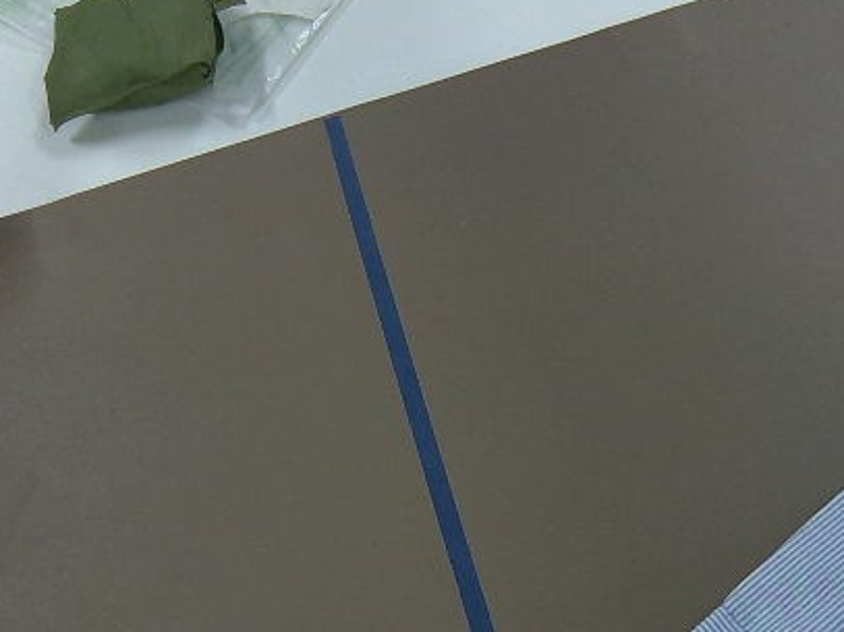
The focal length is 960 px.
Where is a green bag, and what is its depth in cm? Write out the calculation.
Position in the image: (142, 48)
Edges: (46, 79), (217, 15)
Apparent span = sqrt((217 - 46)^2 + (79 - 15)^2) = 183 px
True span: about 12.9 cm
Depth = focal length * true span / apparent span = 960 * 12.9 / 183 = 67.7 cm
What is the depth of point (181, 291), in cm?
51.4
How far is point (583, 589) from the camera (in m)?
0.428
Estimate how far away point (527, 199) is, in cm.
51.8
